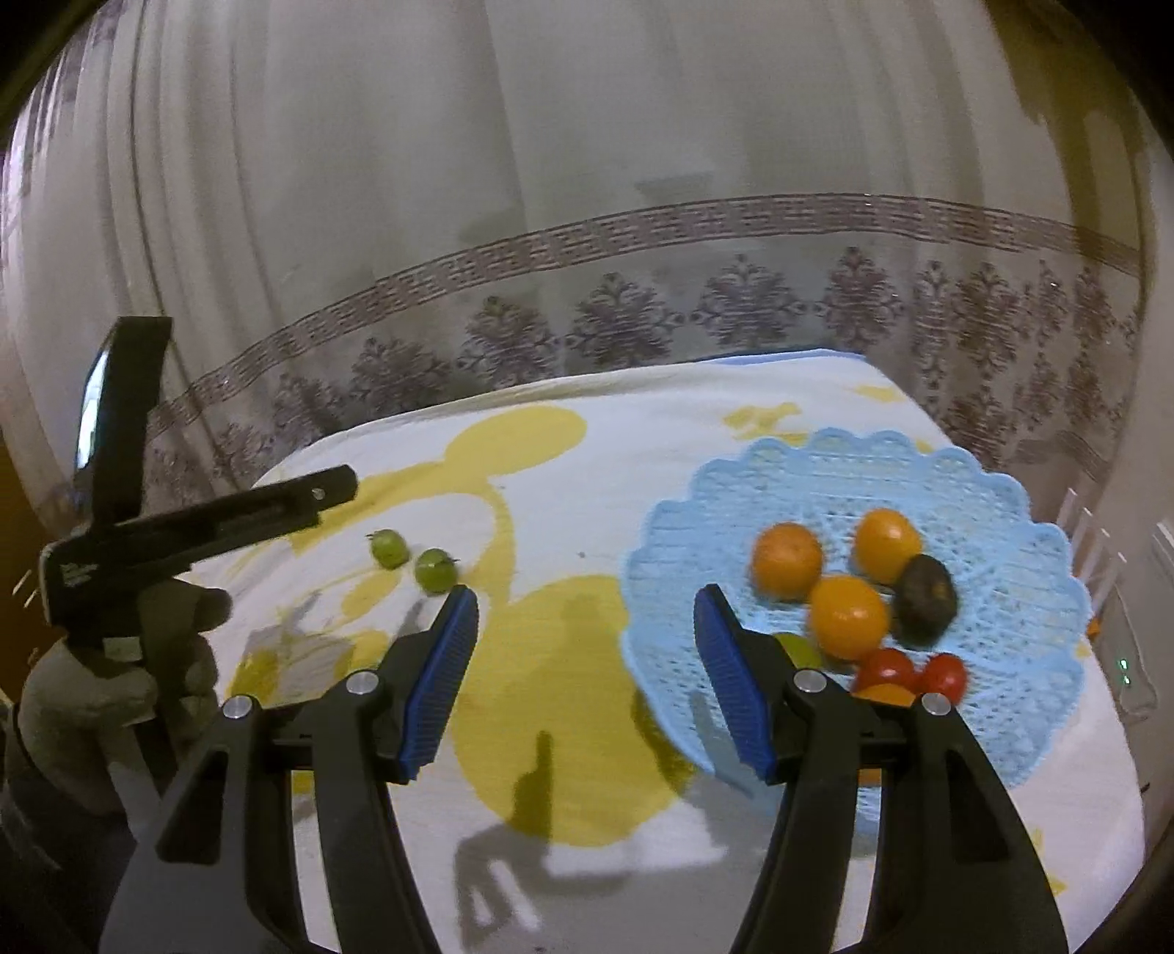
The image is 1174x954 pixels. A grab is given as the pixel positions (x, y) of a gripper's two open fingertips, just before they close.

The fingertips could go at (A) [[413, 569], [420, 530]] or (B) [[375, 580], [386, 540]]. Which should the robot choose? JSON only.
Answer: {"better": "B", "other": "slips"}

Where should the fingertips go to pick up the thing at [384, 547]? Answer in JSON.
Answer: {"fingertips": [[364, 566], [424, 544]]}

